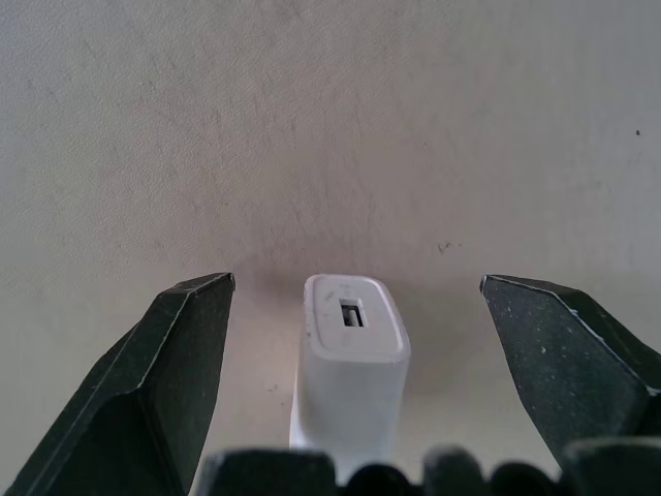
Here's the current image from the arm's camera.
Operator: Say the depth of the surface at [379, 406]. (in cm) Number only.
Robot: 8.6
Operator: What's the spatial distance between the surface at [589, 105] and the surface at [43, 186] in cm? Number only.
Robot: 14.1
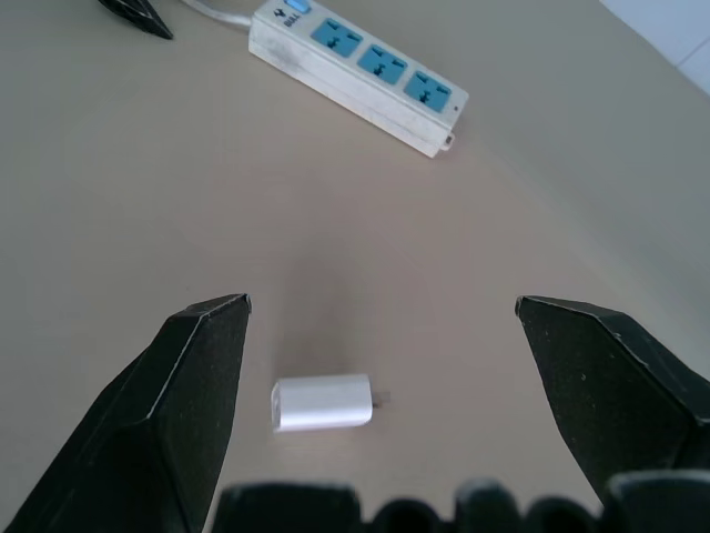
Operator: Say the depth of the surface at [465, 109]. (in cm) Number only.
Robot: 40.1
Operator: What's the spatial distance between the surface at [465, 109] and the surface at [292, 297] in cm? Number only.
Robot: 25.3
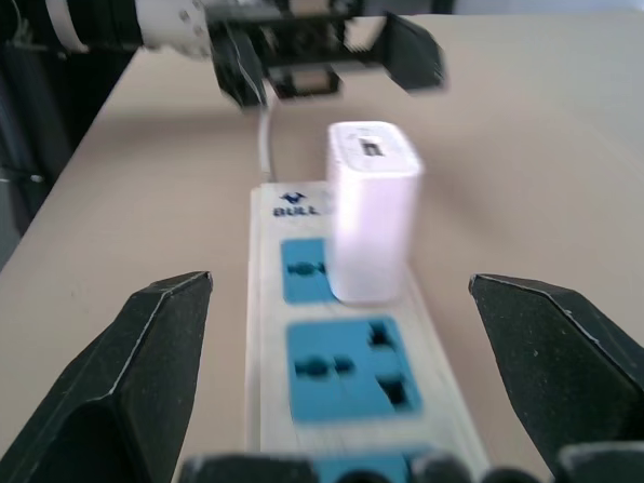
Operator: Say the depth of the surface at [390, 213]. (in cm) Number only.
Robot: 13.6
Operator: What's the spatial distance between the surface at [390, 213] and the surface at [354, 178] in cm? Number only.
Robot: 1.7
